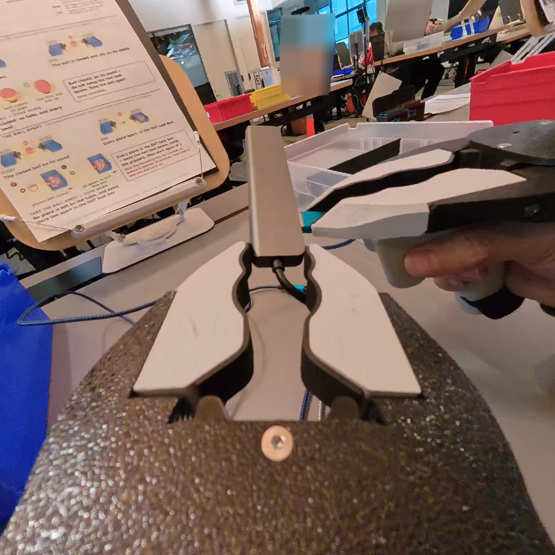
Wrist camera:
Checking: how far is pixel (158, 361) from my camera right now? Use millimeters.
70 millimeters
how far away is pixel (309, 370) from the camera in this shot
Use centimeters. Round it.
7 centimeters
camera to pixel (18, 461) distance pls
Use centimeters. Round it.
20 centimeters
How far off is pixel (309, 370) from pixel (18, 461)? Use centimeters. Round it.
26 centimeters
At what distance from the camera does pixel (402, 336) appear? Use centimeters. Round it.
8 centimeters
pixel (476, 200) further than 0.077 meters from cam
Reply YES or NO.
YES
